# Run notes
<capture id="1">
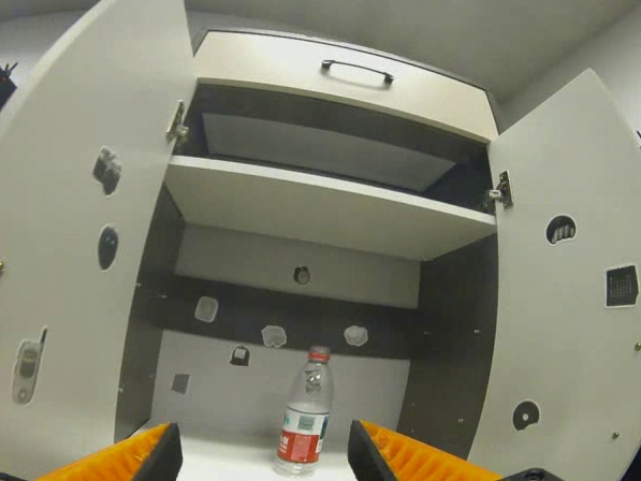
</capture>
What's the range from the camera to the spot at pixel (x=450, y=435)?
about 42.9 cm
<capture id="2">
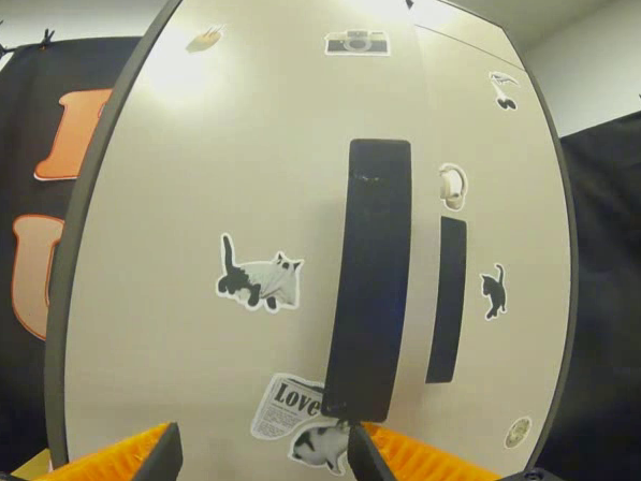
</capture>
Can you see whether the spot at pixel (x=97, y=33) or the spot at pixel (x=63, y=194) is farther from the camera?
the spot at pixel (x=97, y=33)
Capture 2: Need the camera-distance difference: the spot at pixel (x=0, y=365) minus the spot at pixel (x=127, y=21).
about -32.6 cm
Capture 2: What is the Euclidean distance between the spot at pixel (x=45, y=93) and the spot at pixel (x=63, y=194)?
about 37.5 cm
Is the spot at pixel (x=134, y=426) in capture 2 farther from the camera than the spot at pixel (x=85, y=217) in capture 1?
nope
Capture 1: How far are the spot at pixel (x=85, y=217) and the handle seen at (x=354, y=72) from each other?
about 45.1 cm
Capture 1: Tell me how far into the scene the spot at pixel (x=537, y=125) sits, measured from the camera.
about 38.6 cm
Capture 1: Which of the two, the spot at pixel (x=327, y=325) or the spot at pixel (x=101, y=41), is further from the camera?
the spot at pixel (x=327, y=325)
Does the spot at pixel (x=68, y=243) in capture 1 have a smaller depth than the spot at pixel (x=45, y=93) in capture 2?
yep
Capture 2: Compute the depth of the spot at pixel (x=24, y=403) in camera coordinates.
about 44.7 cm
